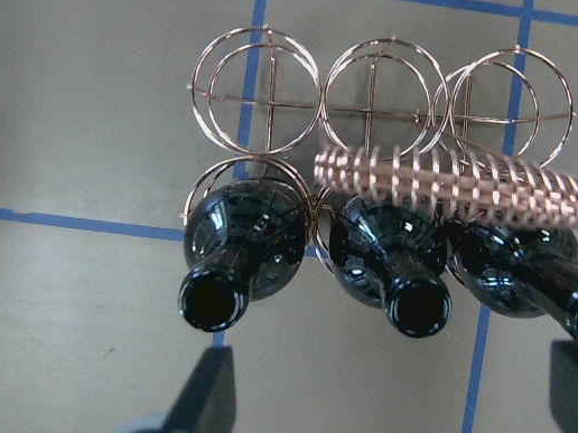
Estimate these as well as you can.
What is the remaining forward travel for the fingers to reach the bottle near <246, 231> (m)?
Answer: Something like 0.11 m.
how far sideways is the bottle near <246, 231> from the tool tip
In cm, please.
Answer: 7 cm left.
